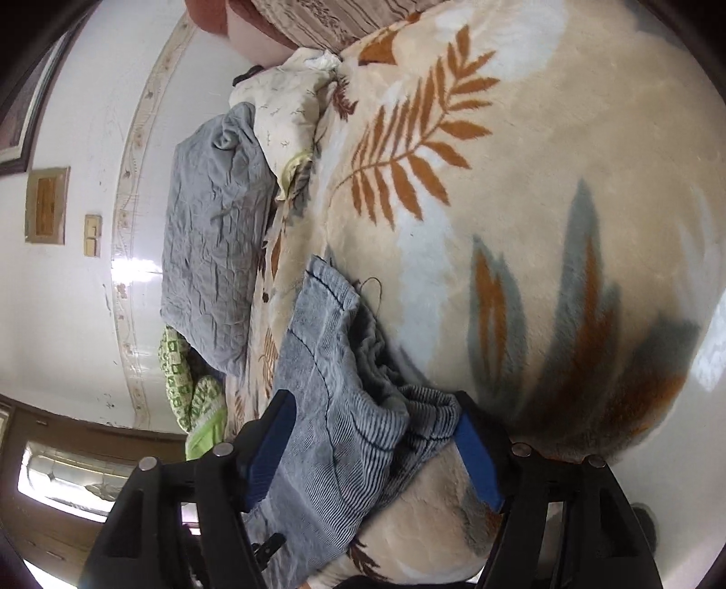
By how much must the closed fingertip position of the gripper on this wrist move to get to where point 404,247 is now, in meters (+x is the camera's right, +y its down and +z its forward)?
(0.019, -0.076, 0.020)

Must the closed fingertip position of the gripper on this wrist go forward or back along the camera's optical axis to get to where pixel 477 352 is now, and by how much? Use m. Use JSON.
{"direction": "back", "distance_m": 0.022}

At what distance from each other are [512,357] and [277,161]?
1.442 feet

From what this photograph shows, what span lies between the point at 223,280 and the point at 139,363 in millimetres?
977

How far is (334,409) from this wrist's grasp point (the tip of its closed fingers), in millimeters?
32

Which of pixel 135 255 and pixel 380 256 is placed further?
pixel 135 255

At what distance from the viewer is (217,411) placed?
30.76 inches

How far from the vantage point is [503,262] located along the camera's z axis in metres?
0.098

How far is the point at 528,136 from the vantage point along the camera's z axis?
0.268 ft

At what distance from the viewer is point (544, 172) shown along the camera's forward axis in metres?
0.080

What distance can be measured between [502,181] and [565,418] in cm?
9.4

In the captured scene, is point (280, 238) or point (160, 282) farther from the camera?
point (160, 282)

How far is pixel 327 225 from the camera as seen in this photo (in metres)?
0.259

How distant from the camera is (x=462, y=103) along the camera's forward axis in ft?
0.354

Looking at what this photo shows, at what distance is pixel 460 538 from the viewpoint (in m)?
0.101

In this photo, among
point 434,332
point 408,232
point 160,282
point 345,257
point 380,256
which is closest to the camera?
point 434,332

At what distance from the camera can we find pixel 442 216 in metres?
0.126

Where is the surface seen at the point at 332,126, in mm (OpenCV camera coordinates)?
(-47, -254, 301)

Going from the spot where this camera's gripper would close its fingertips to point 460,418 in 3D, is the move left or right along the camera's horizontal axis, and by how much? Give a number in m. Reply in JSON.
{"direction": "right", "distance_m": 0.034}

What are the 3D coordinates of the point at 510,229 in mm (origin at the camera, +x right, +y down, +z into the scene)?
(55, -35, 95)

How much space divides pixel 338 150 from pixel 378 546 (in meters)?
0.363

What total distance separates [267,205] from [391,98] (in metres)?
0.403

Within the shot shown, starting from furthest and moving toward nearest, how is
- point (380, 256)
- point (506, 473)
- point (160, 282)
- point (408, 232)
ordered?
point (160, 282), point (380, 256), point (408, 232), point (506, 473)

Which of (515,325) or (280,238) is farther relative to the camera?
(280,238)

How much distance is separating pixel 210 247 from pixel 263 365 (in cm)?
27.5

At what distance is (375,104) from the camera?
19.0 cm

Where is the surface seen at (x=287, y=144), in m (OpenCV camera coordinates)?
(-0.117, -0.256, 0.336)
